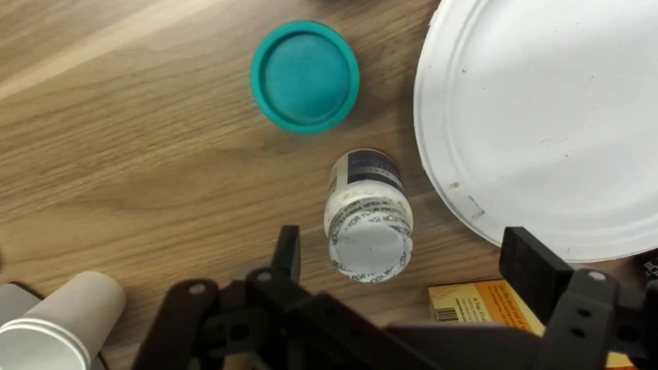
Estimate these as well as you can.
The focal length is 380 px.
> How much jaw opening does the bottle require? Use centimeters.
Roughly 4.3 centimetres
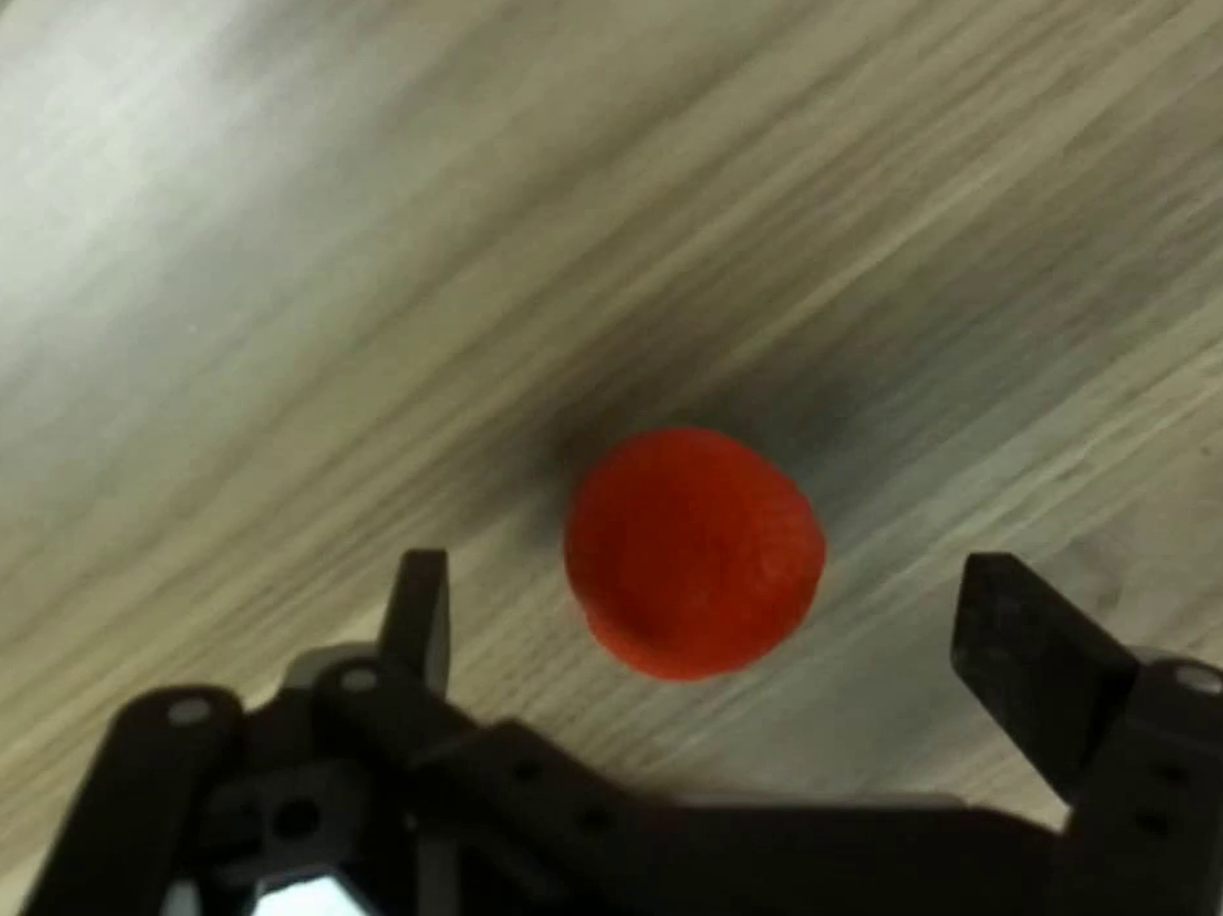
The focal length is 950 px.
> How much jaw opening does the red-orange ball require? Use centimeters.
Roughly 4.2 centimetres
